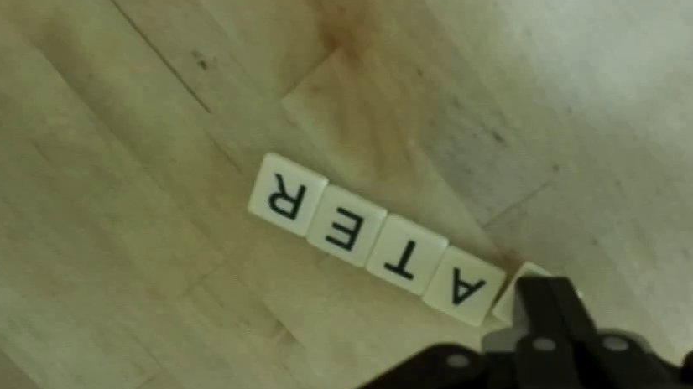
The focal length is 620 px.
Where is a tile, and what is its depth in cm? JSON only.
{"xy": [288, 188], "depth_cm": 17.2}
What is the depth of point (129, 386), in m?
0.213
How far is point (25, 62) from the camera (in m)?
0.175
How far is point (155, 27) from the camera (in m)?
0.165
